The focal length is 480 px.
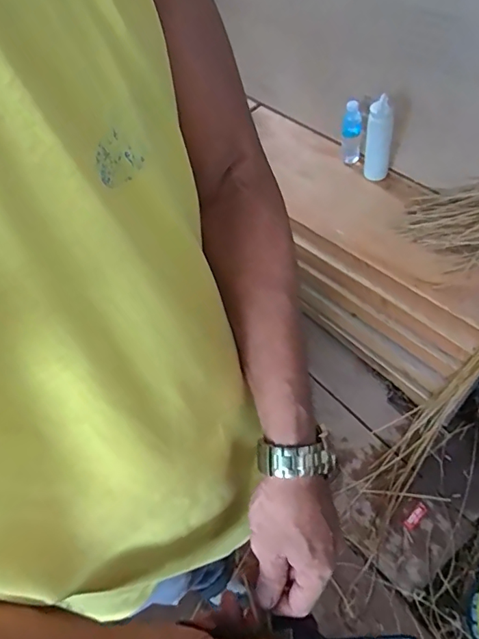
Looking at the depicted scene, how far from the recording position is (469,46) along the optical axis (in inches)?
55.24

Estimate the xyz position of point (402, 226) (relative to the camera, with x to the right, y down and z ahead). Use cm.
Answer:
(43.3, -24.6, 128.4)

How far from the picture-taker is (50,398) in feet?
0.78

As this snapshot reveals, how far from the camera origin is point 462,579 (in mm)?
1136

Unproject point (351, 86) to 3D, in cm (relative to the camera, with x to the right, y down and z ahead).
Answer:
(38.2, -79.6, 165.4)

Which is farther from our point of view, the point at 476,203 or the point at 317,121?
the point at 317,121

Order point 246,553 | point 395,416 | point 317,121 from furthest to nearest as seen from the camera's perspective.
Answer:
1. point 317,121
2. point 395,416
3. point 246,553

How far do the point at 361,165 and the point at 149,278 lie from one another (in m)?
1.35

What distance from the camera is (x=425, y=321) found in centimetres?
118.4

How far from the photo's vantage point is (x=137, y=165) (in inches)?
9.28

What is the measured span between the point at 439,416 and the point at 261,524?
3.290ft

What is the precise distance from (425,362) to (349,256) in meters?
0.34

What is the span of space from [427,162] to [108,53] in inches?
63.23

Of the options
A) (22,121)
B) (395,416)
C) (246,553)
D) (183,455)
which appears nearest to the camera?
(22,121)

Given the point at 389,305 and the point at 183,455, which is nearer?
the point at 183,455

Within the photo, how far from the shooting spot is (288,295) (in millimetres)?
383

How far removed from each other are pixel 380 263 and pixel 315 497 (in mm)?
976

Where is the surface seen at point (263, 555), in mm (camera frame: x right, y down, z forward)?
(19, 188, 386)

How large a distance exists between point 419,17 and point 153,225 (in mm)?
1641

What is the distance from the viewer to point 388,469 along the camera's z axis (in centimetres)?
123.8

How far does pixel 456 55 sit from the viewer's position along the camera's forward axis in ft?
4.72

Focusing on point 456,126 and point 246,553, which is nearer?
point 246,553

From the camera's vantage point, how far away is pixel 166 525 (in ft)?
1.23
